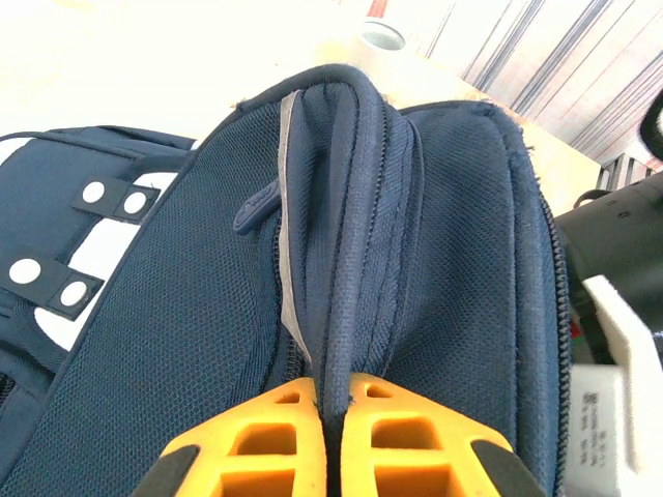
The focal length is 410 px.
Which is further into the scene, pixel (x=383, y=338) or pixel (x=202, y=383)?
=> pixel (x=202, y=383)
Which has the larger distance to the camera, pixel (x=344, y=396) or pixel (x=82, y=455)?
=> pixel (x=82, y=455)
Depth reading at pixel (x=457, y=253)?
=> about 104 mm
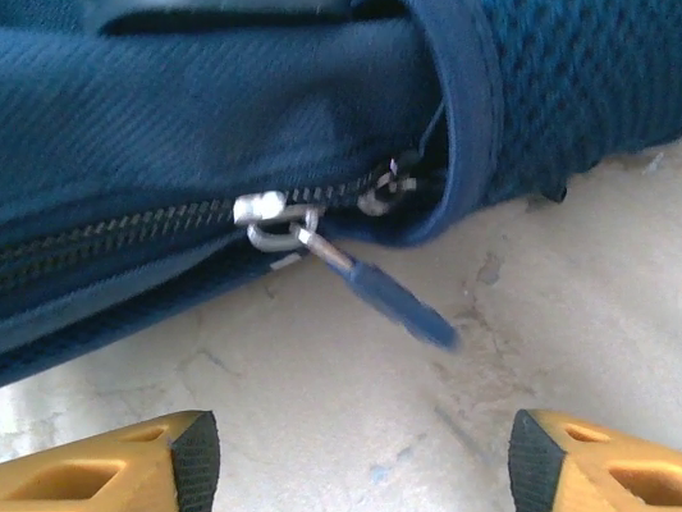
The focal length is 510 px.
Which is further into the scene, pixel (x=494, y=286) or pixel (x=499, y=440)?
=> pixel (x=494, y=286)
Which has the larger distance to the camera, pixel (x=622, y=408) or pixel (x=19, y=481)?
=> pixel (x=622, y=408)
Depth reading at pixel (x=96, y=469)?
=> about 73 mm
